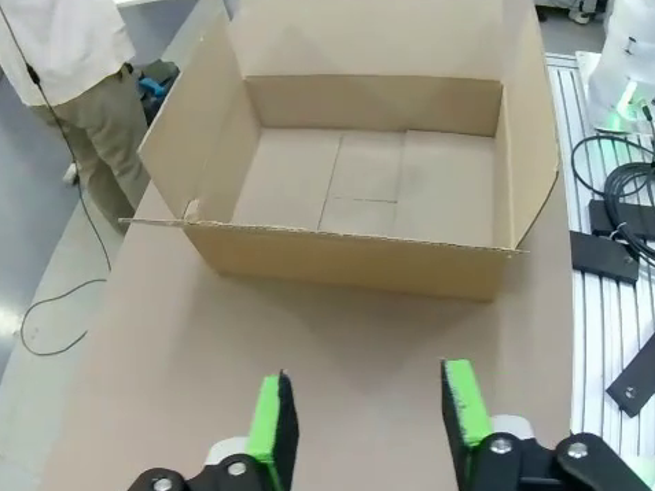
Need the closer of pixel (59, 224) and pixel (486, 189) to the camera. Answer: Pixel (486, 189)
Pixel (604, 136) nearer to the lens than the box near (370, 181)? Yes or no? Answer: No
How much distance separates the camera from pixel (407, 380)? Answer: 515 millimeters
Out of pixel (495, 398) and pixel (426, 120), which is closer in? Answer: Pixel (495, 398)
